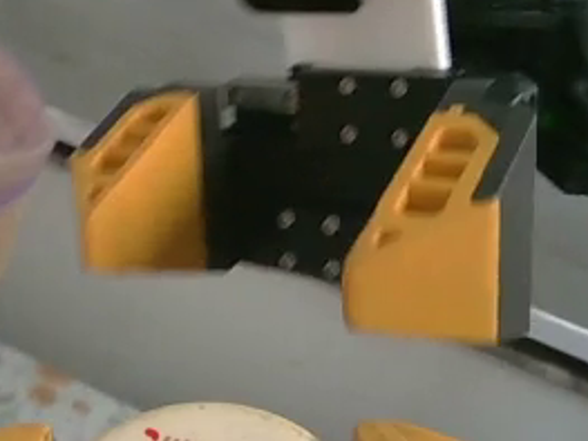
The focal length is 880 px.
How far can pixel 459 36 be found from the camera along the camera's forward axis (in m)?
0.324

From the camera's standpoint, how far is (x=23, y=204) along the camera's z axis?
579 mm

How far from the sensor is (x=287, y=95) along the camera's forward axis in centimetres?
28.2

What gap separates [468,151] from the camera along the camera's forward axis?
0.745ft

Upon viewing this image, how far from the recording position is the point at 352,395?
959 millimetres

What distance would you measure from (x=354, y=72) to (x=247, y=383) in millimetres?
753

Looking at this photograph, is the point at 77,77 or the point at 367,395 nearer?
the point at 77,77

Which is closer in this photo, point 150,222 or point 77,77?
point 150,222

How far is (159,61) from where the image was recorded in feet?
2.813

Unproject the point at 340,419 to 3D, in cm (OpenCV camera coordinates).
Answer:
(4.7, 21.0, 97.2)

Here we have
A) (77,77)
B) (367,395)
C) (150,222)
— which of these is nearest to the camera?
(150,222)

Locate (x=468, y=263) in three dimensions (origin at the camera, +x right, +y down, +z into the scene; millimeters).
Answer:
(37, 9, 199)

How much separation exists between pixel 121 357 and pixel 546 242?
473 mm

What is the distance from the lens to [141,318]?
0.981 m

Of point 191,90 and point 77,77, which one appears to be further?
point 77,77

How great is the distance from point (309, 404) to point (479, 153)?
0.786 metres

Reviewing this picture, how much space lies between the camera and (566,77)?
0.340 metres

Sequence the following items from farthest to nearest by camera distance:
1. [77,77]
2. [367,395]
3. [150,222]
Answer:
1. [367,395]
2. [77,77]
3. [150,222]

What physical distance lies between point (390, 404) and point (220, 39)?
0.417 metres

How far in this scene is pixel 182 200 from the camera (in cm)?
26.6

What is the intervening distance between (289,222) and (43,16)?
661 mm

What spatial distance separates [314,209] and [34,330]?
80.0cm

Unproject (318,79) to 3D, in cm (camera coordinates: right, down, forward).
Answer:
(0.7, -4.3, 26.9)
